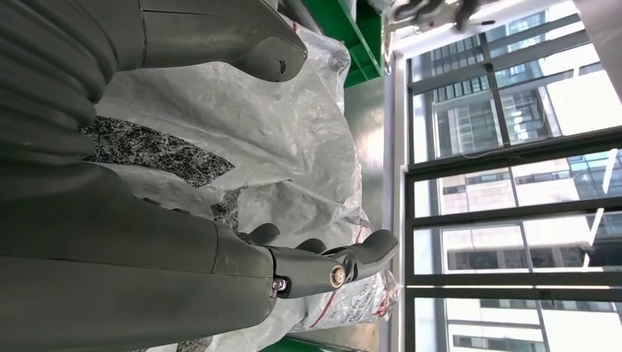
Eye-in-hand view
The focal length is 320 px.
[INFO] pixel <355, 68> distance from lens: 23 inches
